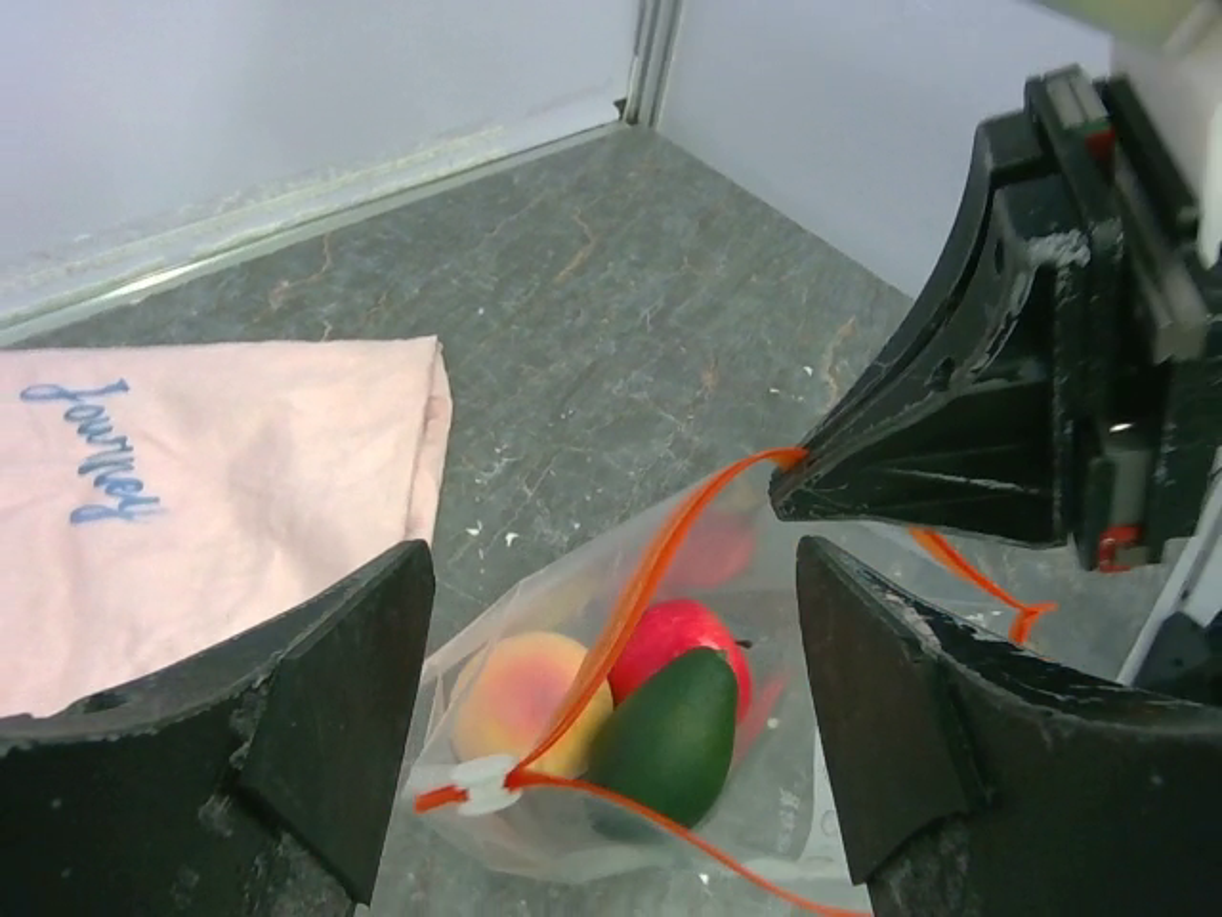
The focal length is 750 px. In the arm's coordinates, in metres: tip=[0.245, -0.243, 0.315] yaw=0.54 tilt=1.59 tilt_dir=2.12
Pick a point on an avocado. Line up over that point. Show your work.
Avocado: pixel (663, 746)
Spot straight below the gripper: (523, 882)
Error right in the image ~ 0.048 m
Error up in the image ~ 0.028 m
Image right, in the arm's axes = (cos(yaw), sin(yaw)) = (cos(0.54), sin(0.54)) = (0.858, 0.514)
Image up, in the arm's axes = (-sin(yaw), cos(yaw)) = (-0.514, 0.858)
Move = error right * image right + error up * image up = 0.048 * (0.858, 0.514) + 0.028 * (-0.514, 0.858) = (0.027, 0.049) m
Goal = tip + move = (0.245, -0.243) + (0.027, 0.049) = (0.272, -0.194) m
Length of the move = sqrt(0.027**2 + 0.049**2) = 0.056 m
Lined up before moving (within 0.02 m)? 0.056 >= 0.02, so no
